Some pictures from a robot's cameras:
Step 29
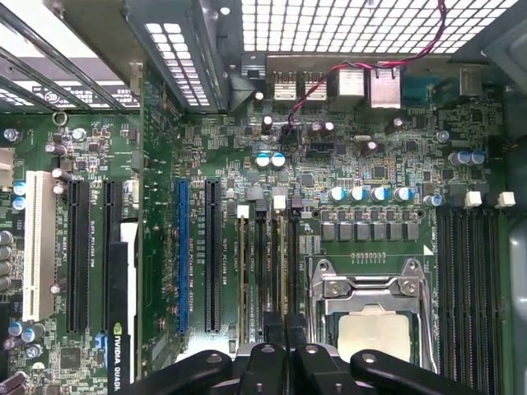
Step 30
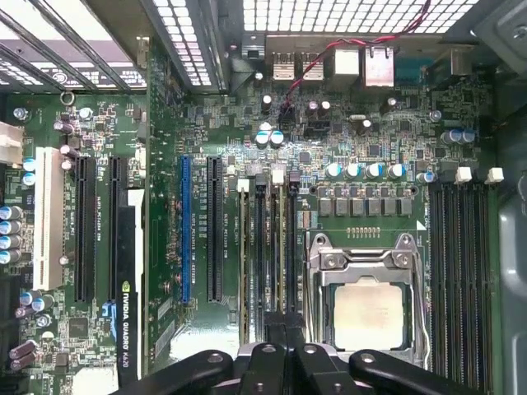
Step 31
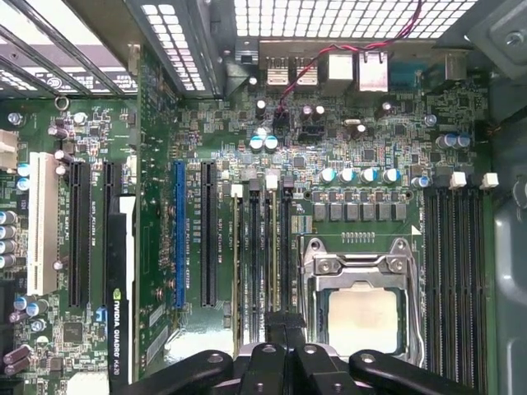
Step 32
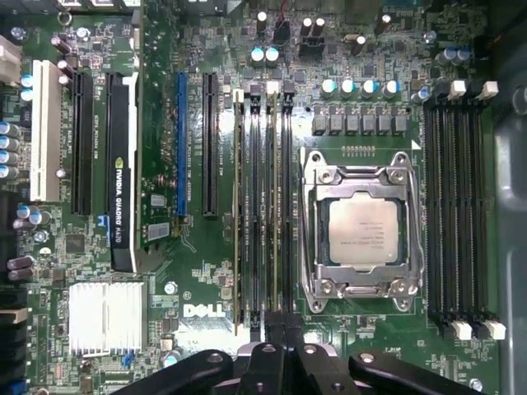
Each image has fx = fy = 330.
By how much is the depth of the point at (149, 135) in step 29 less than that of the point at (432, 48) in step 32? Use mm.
77 mm
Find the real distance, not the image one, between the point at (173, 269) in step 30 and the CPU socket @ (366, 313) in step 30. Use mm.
Roughly 121 mm
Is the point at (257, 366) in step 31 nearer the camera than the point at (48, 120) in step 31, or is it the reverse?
The point at (257, 366) in step 31
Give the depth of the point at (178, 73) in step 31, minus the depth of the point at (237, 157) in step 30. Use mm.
-38 mm
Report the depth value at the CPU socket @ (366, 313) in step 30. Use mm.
Roughly 202 mm
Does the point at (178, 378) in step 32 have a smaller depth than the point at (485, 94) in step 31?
Yes
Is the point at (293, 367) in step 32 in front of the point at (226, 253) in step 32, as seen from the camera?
Yes
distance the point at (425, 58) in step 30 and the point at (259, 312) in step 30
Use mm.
Roughly 190 mm
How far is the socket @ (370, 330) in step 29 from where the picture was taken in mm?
Roughly 194 mm
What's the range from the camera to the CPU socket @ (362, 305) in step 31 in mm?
Roughly 203 mm
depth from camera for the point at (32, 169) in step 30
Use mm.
Roughly 199 mm
